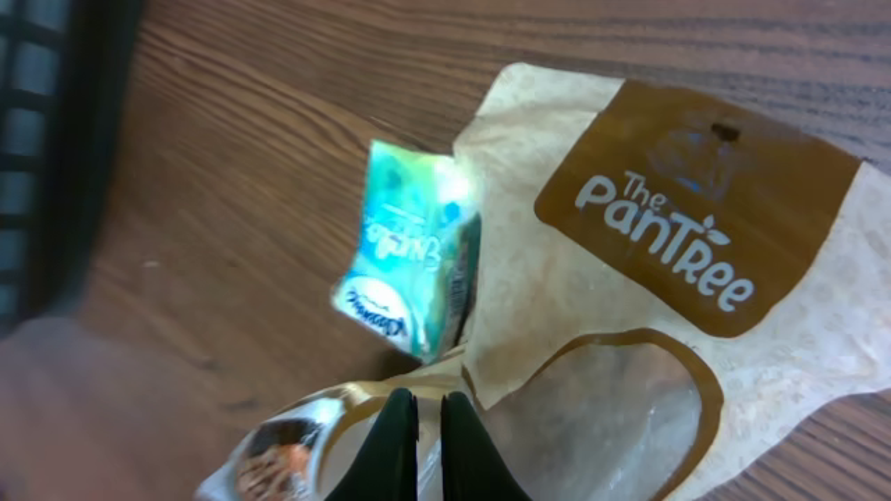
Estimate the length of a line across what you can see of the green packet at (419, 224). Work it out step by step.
Physical size ≈ 7.1 cm
Opposite edges: (390, 340), (437, 155)
Size in pixels = √((437 − 390)² + (340 − 155)²) = 191 px
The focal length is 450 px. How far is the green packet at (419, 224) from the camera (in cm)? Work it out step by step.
Distance = focal length × physical size ÷ size in pixels = 450 × 7.1 ÷ 191 = 16.7 cm
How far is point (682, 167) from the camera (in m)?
0.125
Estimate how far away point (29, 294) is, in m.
0.297
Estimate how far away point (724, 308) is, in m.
0.119
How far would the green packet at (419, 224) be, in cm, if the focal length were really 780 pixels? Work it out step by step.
Distance = focal length × physical size ÷ size in pixels = 780 × 7.1 ÷ 191 = 29.0 cm
